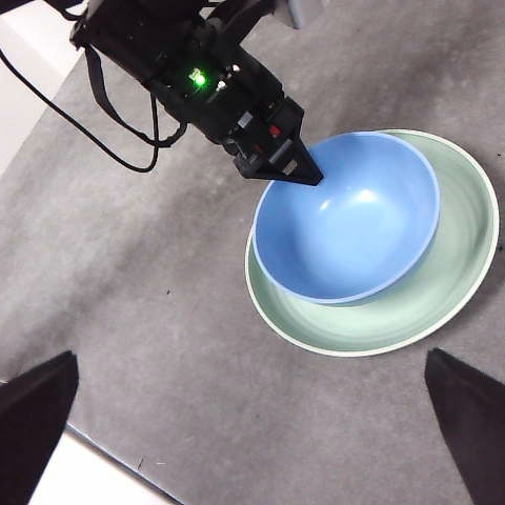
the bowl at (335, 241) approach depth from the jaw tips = 10.4 inches
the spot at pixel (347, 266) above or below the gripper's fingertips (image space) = above
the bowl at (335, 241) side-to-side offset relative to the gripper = right: 2.7 inches
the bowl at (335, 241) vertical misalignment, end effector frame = down: 2.5 inches
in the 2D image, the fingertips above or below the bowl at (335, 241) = below
